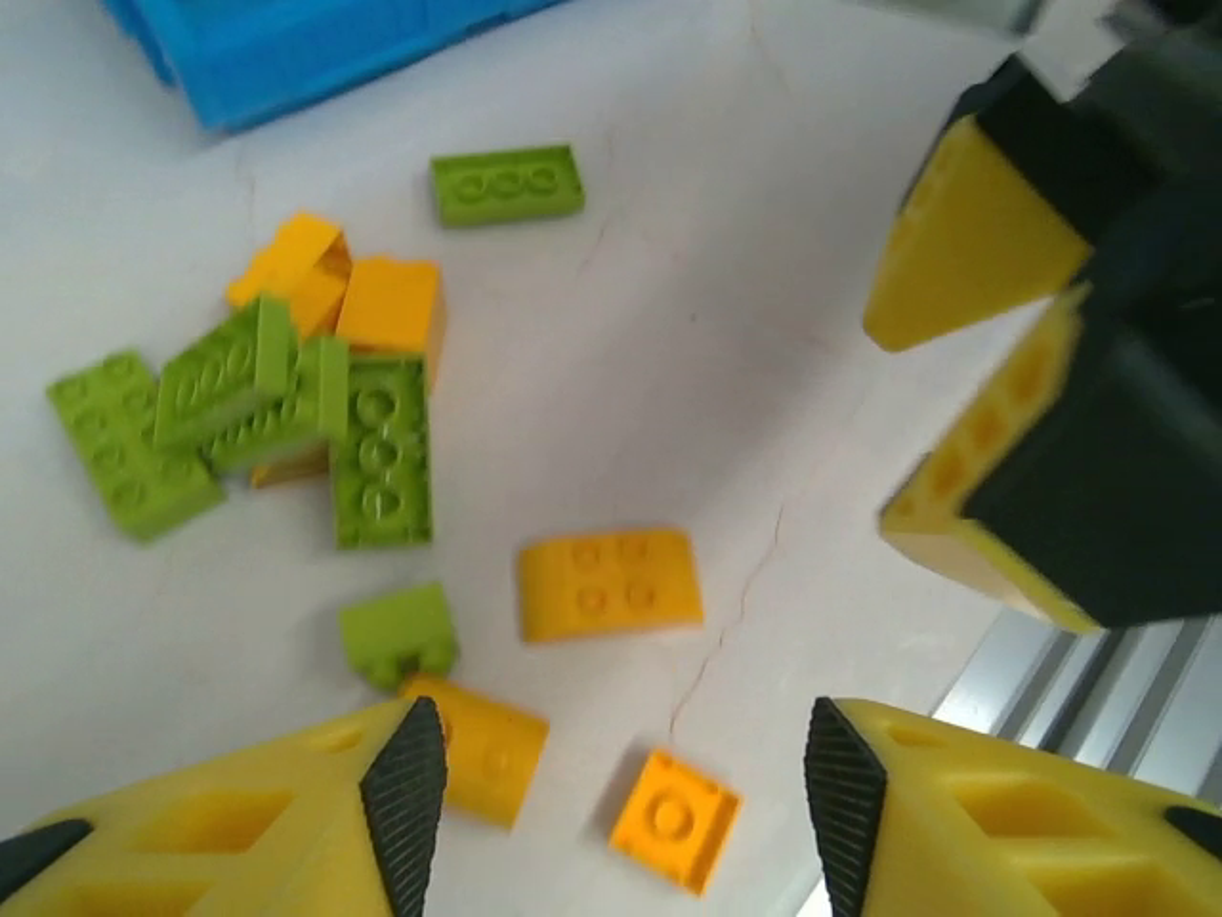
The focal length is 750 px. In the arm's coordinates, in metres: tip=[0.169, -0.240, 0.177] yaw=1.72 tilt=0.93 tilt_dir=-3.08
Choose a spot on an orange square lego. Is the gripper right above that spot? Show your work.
Orange square lego: pixel (676, 820)
Where the gripper would land: (564, 802)
Error right in the picture ≈ 0.035 m
Error up in the picture ≈ -0.005 m
Picture right, in the arm's axes = (cos(yaw), sin(yaw)) = (cos(1.72), sin(1.72)) = (-0.149, 0.989)
Picture up, in the arm's axes = (-sin(yaw), cos(yaw)) = (-0.989, -0.149)
Move = error right · picture right + error up · picture up = 0.035 · (-0.149, 0.989) + (-0.005) · (-0.989, -0.149) = (0.000, 0.035) m
Goal = tip + move = (0.169, -0.240) + (0.000, 0.035) = (0.169, -0.205) m
Distance to move = √(0.000² + 0.035²) = 0.035 m
Lined up (within 0.02 m)? 0.035 ≥ 0.02, so no
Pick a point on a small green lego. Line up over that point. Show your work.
Small green lego: pixel (396, 635)
Where the gripper would land: (564, 802)
Error right in the picture ≈ -0.052 m
Error up in the picture ≈ 0.044 m
Picture right, in the arm's axes = (cos(yaw), sin(yaw)) = (cos(1.72), sin(1.72)) = (-0.149, 0.989)
Picture up, in the arm's axes = (-sin(yaw), cos(yaw)) = (-0.989, -0.149)
Move = error right · picture right + error up · picture up = -0.052 · (-0.149, 0.989) + 0.044 · (-0.989, -0.149) = (-0.036, -0.058) m
Goal = tip + move = (0.169, -0.240) + (-0.036, -0.058) = (0.133, -0.298) m
Distance to move = √((-0.036)² + (-0.058)²) = 0.068 m
Lined up to begin with (within 0.02 m)? 0.068 ≥ 0.02, so no
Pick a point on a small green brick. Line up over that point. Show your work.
Small green brick: pixel (235, 371)
Where the gripper would land: (564, 802)
Error right in the picture ≈ -0.107 m
Error up in the picture ≈ 0.118 m
Picture right, in the arm's axes = (cos(yaw), sin(yaw)) = (cos(1.72), sin(1.72)) = (-0.149, 0.989)
Picture up, in the arm's axes = (-sin(yaw), cos(yaw)) = (-0.989, -0.149)
Move = error right · picture right + error up · picture up = -0.107 · (-0.149, 0.989) + 0.118 · (-0.989, -0.149) = (-0.101, -0.123) m
Goal = tip + move = (0.169, -0.240) + (-0.101, -0.123) = (0.068, -0.363) m
Distance to move = √((-0.101)² + (-0.123)²) = 0.159 m
Lined up to begin with (within 0.02 m)? 0.159 ≥ 0.02, so no
